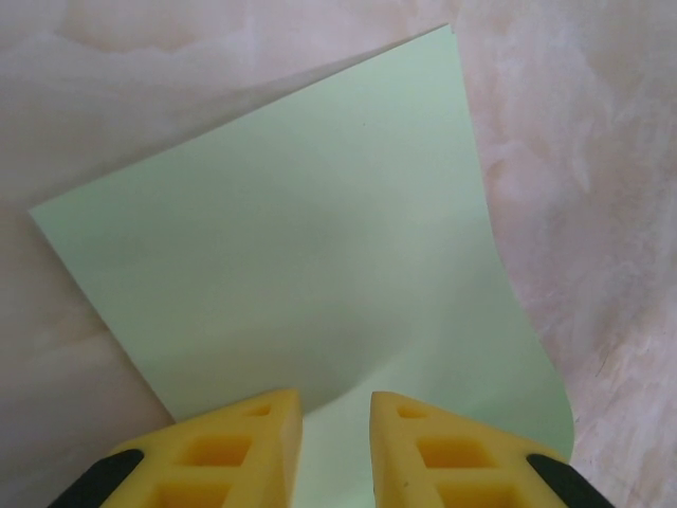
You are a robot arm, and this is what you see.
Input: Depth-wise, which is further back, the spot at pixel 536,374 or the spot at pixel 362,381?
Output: The spot at pixel 536,374
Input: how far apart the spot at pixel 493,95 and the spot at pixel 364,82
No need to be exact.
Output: 4 centimetres
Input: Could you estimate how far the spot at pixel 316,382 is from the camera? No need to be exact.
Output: 10 centimetres
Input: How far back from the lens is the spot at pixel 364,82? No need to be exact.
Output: 9 centimetres
